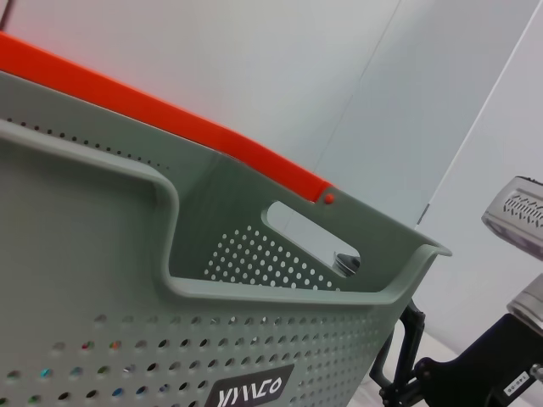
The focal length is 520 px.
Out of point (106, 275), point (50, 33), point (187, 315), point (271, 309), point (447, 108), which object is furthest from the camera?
point (447, 108)

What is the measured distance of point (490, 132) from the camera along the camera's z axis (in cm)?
90.5

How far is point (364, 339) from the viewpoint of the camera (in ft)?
1.075

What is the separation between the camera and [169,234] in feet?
0.518

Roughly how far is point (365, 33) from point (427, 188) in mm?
394

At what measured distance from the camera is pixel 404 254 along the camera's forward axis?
15.40 inches

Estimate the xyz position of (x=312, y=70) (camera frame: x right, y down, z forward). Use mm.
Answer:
(52, -151, 574)

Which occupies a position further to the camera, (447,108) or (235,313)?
(447,108)

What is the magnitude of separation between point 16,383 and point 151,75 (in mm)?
331

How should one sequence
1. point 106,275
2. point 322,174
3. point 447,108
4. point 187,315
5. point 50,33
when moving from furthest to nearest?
point 447,108, point 322,174, point 50,33, point 187,315, point 106,275

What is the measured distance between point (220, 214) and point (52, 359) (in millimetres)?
342

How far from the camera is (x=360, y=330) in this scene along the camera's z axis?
313mm

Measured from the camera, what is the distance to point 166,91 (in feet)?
1.505

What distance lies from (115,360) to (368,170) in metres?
0.613

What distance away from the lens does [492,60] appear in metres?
0.855

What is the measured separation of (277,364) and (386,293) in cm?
9.0

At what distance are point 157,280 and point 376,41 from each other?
1.757 feet

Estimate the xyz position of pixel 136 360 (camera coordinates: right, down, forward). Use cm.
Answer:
(-4.6, 5.5, 18.7)

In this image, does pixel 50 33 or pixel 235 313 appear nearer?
pixel 235 313

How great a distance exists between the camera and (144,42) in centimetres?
42.6

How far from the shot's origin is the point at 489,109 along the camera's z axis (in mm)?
912

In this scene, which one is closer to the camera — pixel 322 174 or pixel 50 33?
pixel 50 33

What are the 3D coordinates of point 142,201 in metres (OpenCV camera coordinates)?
(-0.036, -0.002, 0.153)
